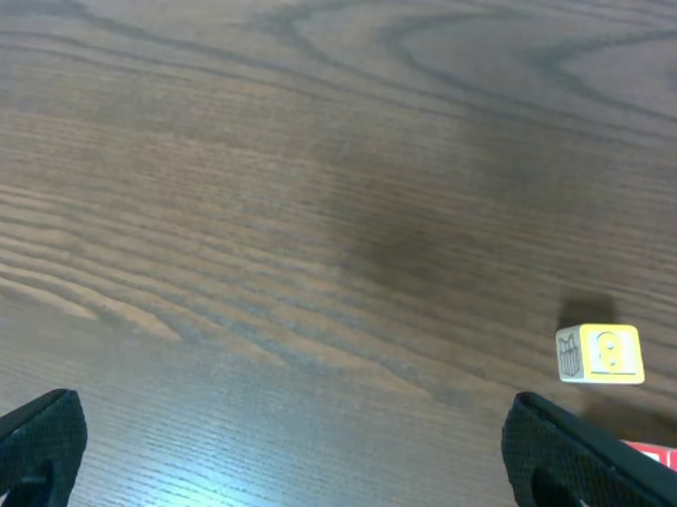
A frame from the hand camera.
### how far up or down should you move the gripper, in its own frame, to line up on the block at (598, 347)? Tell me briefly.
You'd move 7.8 centimeters down.

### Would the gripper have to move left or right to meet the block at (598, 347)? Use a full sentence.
In the photo, the block at (598, 347) is found to the right of the gripper.

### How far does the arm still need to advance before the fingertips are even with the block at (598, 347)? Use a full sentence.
The along-axis distance from the fingertips to the block at (598, 347) works out to 12.4 centimeters.

